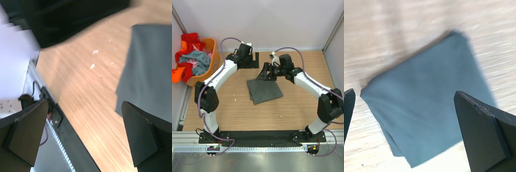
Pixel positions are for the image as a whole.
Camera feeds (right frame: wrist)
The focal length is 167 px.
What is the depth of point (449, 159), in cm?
37.0
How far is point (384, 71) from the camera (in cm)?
30.4
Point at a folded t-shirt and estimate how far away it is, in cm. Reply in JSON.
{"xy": [428, 101], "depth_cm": 31.0}
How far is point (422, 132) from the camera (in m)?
0.32
